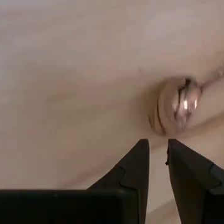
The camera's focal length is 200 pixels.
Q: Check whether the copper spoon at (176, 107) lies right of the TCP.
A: Yes
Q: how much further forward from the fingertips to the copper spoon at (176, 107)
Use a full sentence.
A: The fingertips would come level with the copper spoon at (176, 107) after a forward move of 0.7 inches.
